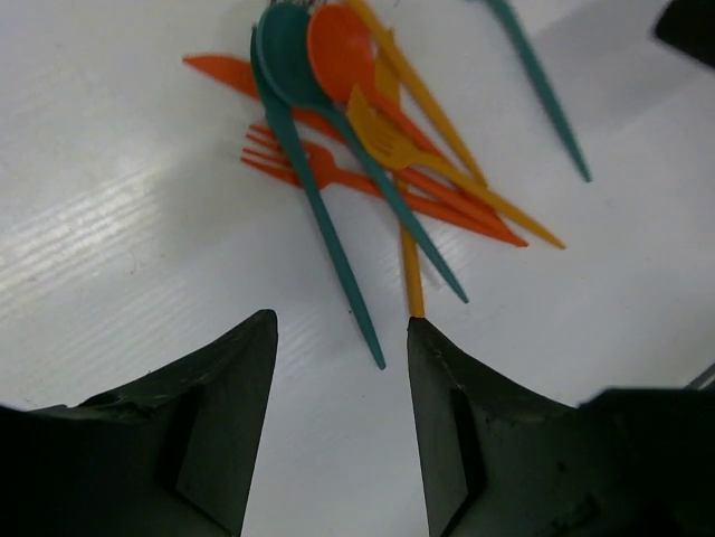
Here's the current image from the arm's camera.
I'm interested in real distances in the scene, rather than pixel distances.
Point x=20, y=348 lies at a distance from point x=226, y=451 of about 16.0 cm.
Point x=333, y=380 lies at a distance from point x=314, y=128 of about 13.9 cm.
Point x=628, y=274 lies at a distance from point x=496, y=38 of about 19.2 cm.
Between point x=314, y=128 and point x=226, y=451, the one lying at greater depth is point x=314, y=128.
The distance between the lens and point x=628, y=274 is 31.3 cm.
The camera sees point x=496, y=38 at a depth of 23.6 cm.
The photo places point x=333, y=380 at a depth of 25.4 cm.
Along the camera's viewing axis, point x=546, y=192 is 27.2 cm out.
